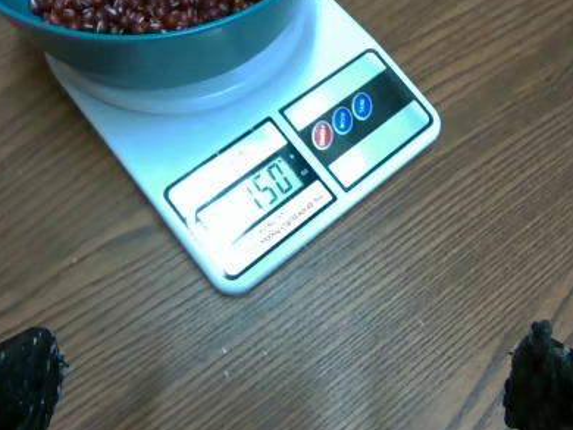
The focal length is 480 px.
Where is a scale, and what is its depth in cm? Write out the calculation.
Position in the image: (257, 148)
Endpoints: (137, 183), (352, 19)
Apparent size = sqrt((352 - 137)^2 + (183 - 19)^2) = 270 px
Actual size: about 15.0 cm
Distance from the camera = focal length * actual size / apparent size = 480 * 15.0 / 270 = 26.7 cm
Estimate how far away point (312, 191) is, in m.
0.24
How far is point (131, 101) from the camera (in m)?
0.23
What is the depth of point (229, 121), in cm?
24.5
